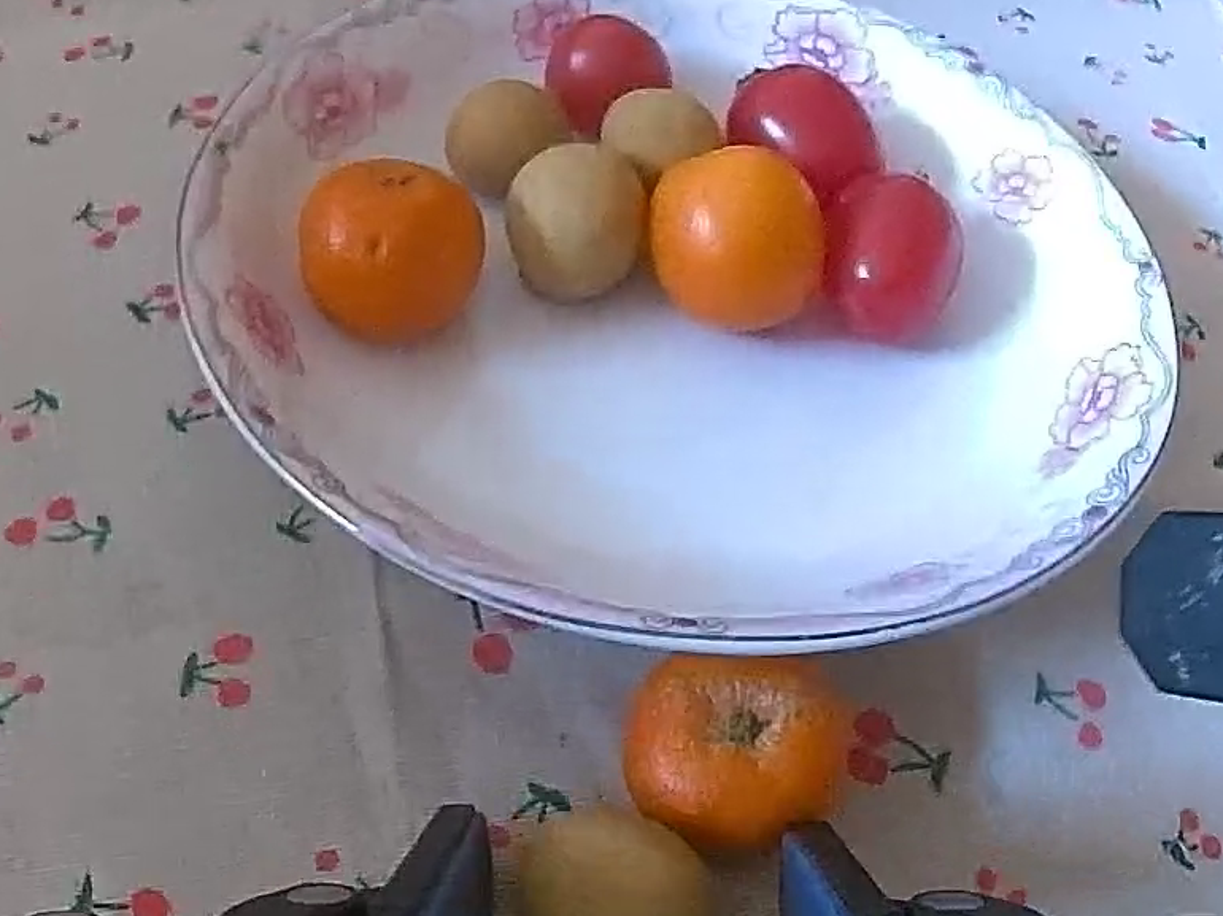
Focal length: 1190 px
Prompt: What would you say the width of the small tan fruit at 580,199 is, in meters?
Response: 0.026 m.

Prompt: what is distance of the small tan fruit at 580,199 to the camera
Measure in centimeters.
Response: 21.1 cm.

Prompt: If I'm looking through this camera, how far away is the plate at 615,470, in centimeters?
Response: 20.9 cm.

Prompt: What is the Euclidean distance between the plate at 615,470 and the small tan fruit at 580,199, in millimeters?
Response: 51 mm.

